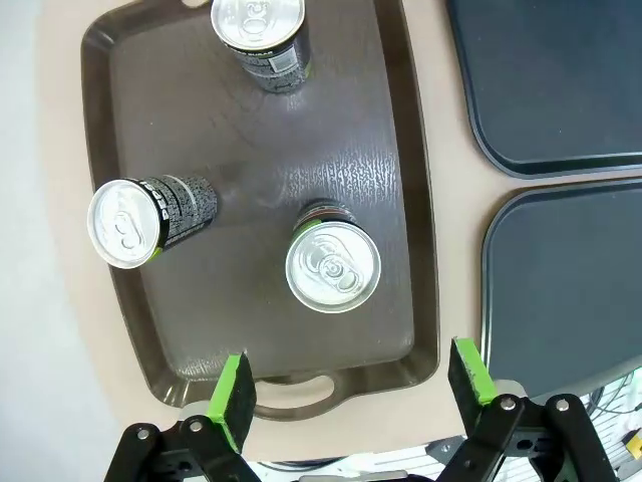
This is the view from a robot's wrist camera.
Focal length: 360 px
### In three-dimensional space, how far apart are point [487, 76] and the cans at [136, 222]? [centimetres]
32.3 cm

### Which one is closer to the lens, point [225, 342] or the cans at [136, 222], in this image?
the cans at [136, 222]

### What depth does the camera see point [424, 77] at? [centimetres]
29.9 cm

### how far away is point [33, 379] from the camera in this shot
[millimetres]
328 mm

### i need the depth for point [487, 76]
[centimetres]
29.5 cm

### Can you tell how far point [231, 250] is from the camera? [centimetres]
30.4 cm

